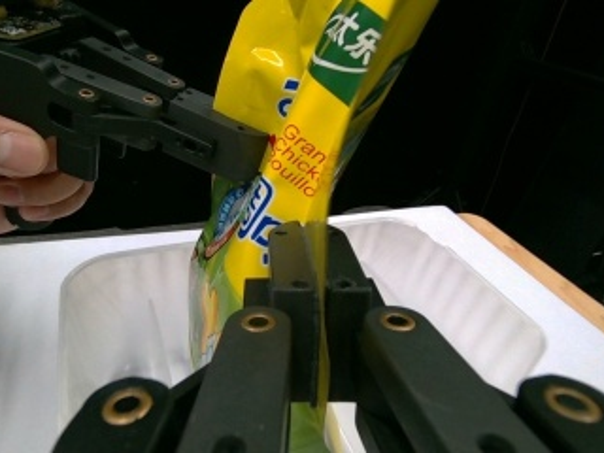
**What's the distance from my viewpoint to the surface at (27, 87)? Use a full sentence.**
The depth of the surface at (27, 87) is 13.8 cm.

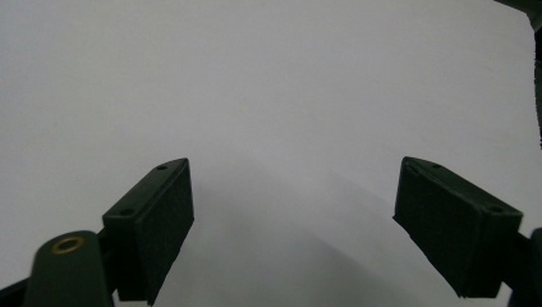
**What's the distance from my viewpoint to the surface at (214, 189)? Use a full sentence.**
The depth of the surface at (214, 189) is 13.5 cm.

